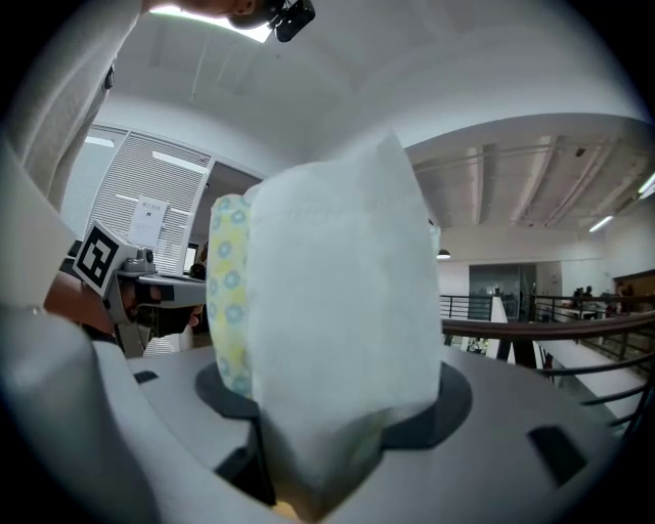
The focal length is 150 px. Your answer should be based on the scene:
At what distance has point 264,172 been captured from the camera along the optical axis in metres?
1.569

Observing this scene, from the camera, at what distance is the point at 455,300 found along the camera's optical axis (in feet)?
12.744

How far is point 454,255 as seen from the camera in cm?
398.7

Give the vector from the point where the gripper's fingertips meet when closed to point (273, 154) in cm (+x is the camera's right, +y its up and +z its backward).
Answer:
(-65.9, 135.9, -151.7)

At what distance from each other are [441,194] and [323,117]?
2.904 meters

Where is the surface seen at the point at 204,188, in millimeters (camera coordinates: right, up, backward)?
(-1162, 672, -1145)

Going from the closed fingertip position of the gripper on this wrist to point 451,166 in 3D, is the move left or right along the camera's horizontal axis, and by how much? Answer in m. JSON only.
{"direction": "right", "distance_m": 2.202}

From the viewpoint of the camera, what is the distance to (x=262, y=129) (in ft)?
4.940

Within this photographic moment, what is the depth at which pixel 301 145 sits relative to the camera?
1849 mm

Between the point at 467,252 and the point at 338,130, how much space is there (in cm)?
481.7

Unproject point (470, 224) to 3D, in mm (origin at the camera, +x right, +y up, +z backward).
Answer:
(4297, 1080, -3640)

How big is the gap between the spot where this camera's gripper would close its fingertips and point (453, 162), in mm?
3348

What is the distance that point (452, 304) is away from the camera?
395.4cm

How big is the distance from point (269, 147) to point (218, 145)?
606 millimetres

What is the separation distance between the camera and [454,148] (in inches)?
25.54

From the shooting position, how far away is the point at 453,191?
8.724ft

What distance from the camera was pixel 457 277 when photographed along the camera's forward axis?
3.873 m

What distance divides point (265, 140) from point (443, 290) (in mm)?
5665

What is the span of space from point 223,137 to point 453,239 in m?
5.836

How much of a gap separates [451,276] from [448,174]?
316.7cm

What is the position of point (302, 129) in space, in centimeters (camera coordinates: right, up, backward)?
(-37.7, 192.5, -185.9)
